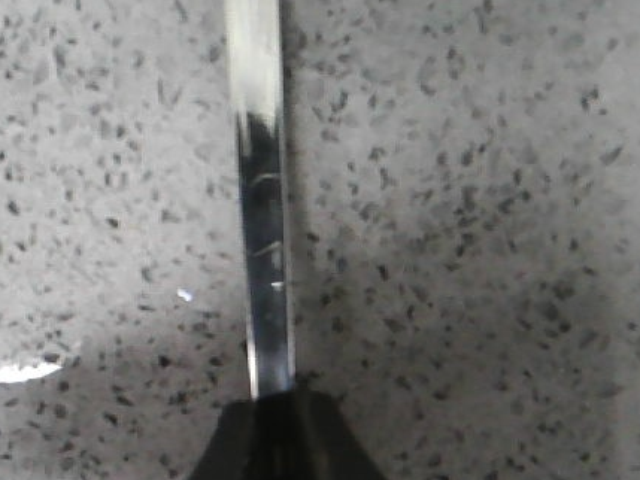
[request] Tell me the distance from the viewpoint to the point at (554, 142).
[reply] roughly 4.9 inches
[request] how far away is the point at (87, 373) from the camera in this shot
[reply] roughly 4.7 inches
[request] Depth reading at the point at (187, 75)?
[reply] roughly 4.6 inches
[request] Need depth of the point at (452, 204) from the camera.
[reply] roughly 4.9 inches
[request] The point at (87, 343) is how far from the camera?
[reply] roughly 4.7 inches
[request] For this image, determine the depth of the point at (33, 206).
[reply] roughly 4.6 inches
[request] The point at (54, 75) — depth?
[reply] roughly 4.6 inches
